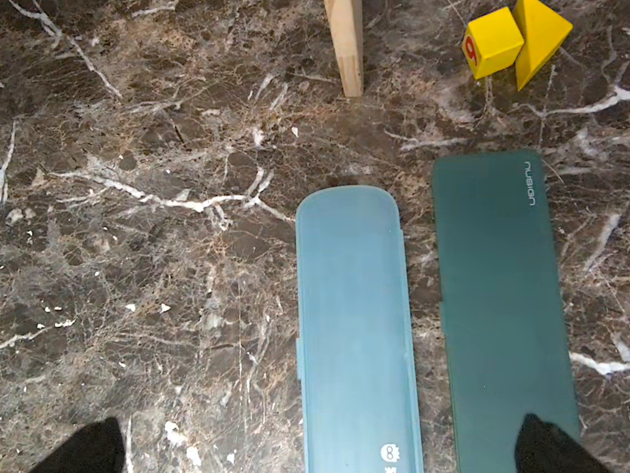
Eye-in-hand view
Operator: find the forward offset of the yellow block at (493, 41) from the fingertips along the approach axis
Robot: 23.7 centimeters
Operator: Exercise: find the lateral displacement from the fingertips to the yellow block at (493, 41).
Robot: right: 12.1 centimeters
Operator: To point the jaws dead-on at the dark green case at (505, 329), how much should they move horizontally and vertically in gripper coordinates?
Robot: right: 11.7 centimeters / down: 9.1 centimeters
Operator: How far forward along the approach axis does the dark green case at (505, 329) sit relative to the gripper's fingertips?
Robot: 13.4 centimeters
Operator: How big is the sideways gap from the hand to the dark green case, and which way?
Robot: right: 11.7 centimeters
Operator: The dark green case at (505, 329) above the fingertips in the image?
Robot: yes
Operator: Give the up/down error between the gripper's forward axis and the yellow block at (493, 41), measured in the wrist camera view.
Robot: up: 5.4 centimeters
